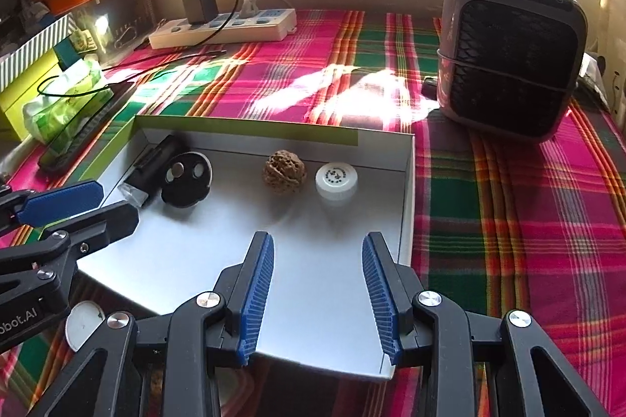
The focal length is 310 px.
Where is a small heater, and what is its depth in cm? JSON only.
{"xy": [513, 41], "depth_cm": 17.1}
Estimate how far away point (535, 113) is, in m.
0.192
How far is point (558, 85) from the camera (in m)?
0.169
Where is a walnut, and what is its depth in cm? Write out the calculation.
Position in the image: (285, 172)
Opposite edges: (268, 158), (300, 187)
Apparent span = √((300 − 268)² + (187 − 158)²) = 43 px
True span ≈ 2.9 cm
Distance from the camera = focal length × true span ÷ apparent span = 310 × 2.9 ÷ 43 = 20.9 cm
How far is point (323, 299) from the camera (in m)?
0.158
